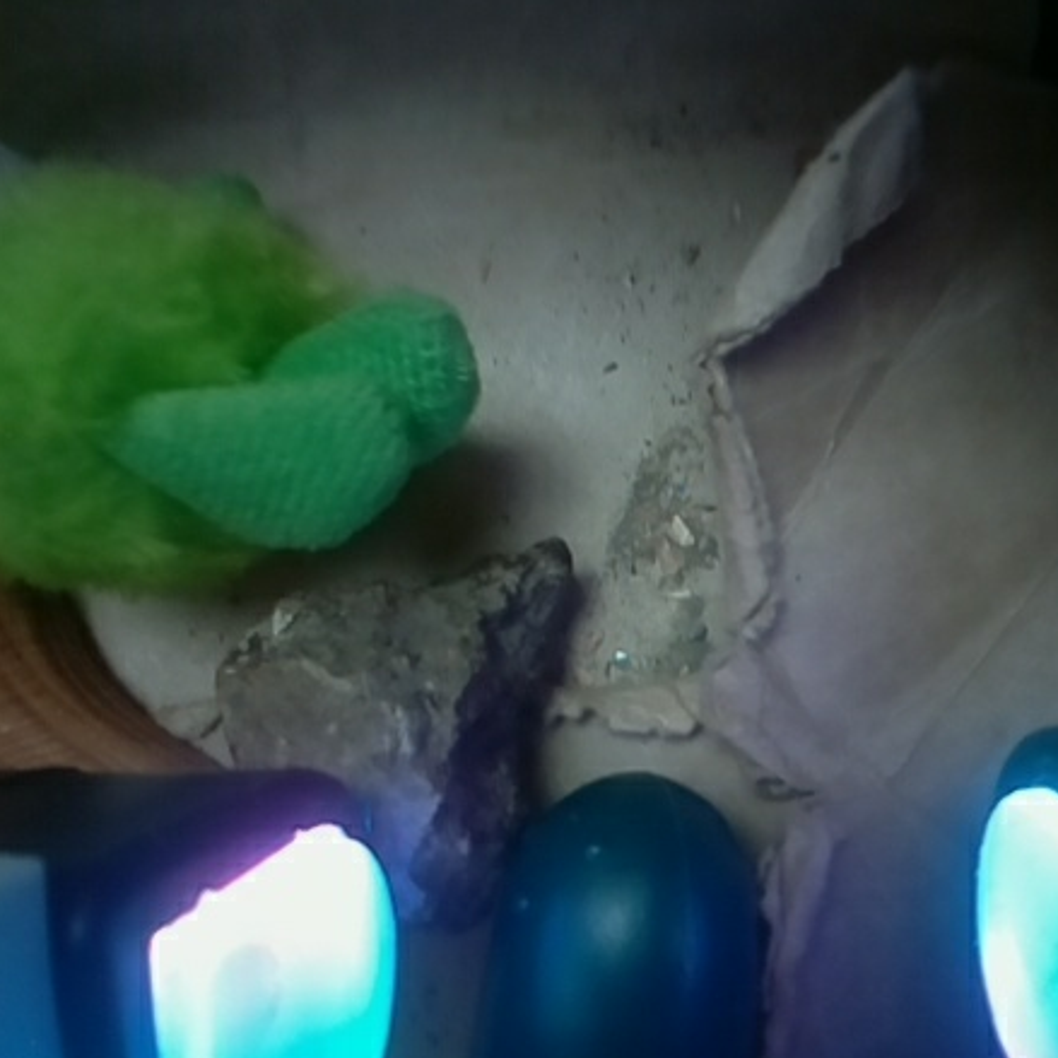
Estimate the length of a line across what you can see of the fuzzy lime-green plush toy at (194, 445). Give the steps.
Actual span ≈ 3.6 cm
Edges: (194, 189), (194, 586)
Apparent span = 586 - 189 = 397 px
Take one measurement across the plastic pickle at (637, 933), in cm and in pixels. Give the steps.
Actual span ≈ 2.4 cm
Edges: (492, 933), (760, 933)
Apparent span = 760 - 492 = 268 px
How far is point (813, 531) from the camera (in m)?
0.084
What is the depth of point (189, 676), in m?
0.089
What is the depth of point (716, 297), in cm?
9.3
